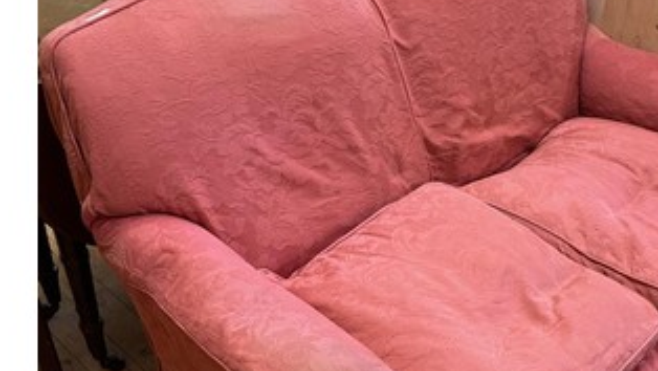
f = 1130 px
Question: Range to the sofa back cushion @ [237, 105]? In feet, please. Answer in JSON.
Answer: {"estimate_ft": 5.3}

Question: I'd like the distance from the camera to the spot at pixel [612, 225]. In feet, please. Answer in JSON.
Answer: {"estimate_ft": 5.7}

Question: From the camera, how far is the pink two seater sofa? In feet, please. Answer in JSON.
Answer: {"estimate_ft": 5.5}

Question: I need to know: is the spot at pixel [533, 28] nearer the camera than the sofa seat cushion @ [478, 330] is? Answer in JSON.
Answer: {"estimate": false}

